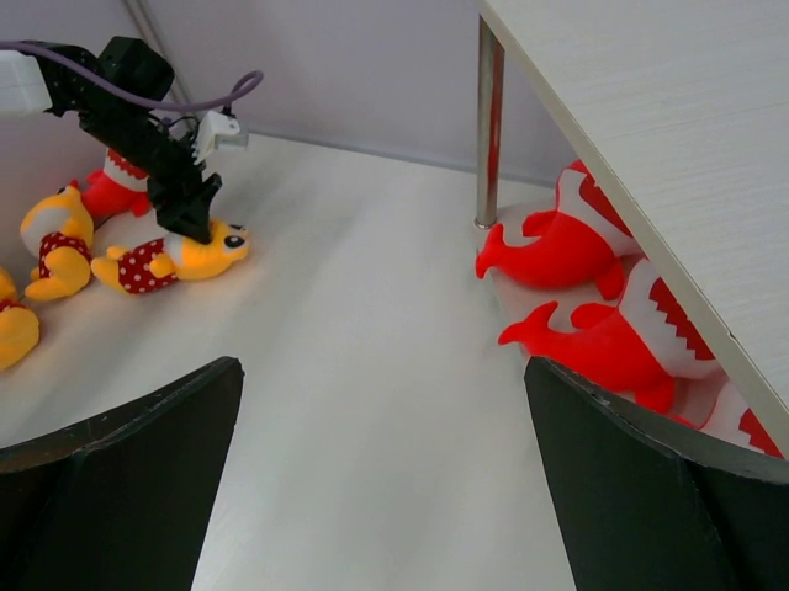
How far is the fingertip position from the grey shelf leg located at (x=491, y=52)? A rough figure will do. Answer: Around 0.40 m.
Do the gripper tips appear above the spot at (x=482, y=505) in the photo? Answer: Yes.
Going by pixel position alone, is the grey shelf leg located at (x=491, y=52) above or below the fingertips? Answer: Above.
